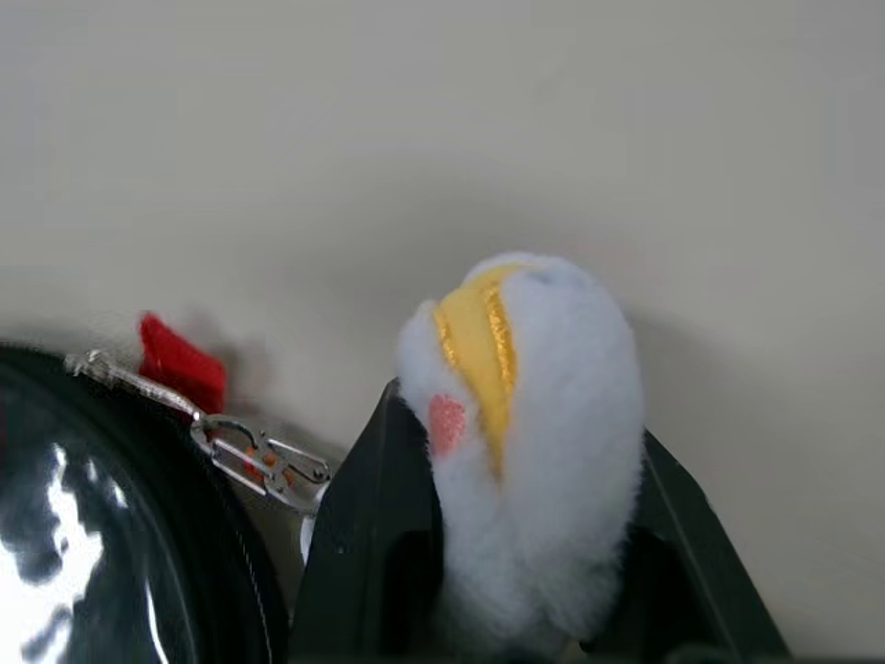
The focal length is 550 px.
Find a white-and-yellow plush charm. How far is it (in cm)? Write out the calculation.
Position in the image: (520, 383)
Edges: (434, 470), (640, 439)
Span in the image = √((640 - 434)² + (470 - 439)²) = 208 px
Physical span ≈ 2.4 cm
Depth = focal length × physical span / span in the image = 550 × 2.4 / 208 = 6.3 cm
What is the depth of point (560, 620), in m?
0.06
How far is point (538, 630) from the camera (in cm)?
6.1
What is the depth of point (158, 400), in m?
0.11
